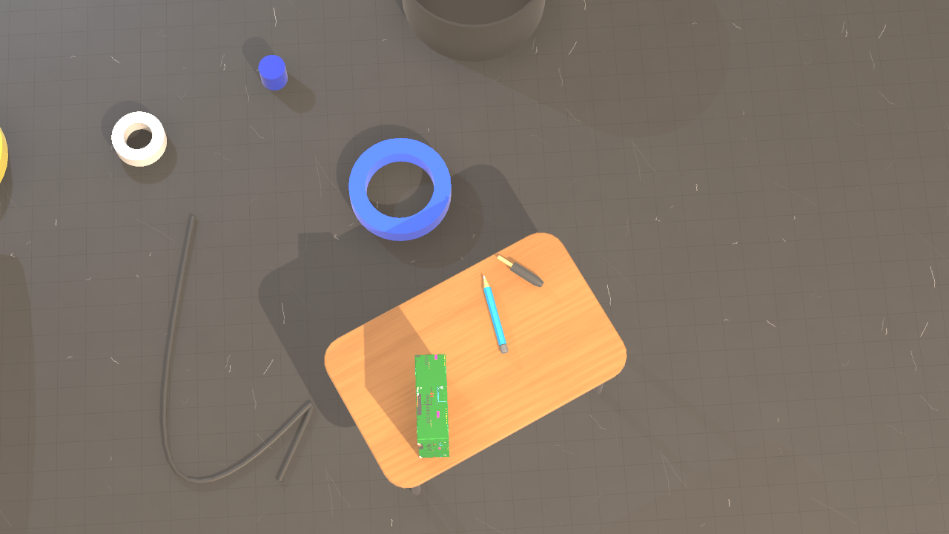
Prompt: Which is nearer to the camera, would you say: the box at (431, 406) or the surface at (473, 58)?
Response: the box at (431, 406)

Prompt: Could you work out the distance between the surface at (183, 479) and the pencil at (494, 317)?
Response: 0.38 meters

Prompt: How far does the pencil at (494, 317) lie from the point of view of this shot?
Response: 1.90 meters

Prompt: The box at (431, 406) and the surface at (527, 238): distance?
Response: 0.24 meters

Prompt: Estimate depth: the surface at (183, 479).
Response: 1.97 meters

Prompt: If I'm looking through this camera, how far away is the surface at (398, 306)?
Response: 1.91 meters

